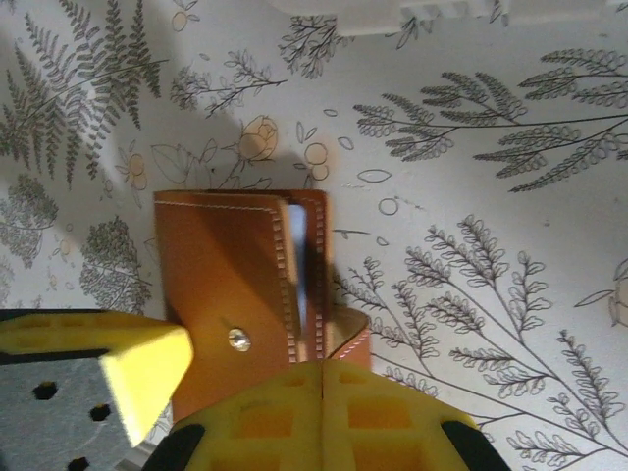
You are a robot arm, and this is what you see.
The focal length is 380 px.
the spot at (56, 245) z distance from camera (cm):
22.5
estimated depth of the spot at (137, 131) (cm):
17.9
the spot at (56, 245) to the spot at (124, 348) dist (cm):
13.7
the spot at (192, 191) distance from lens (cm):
14.7
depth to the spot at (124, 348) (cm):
12.6
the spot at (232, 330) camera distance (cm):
13.7
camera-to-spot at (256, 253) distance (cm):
12.0
